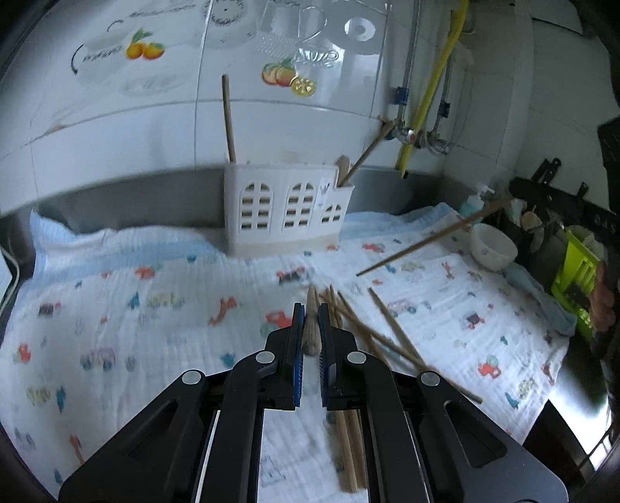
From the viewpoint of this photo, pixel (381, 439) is 1.7 in away.
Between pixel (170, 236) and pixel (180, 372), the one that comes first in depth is pixel (180, 372).
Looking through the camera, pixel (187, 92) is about 10.3 in away.
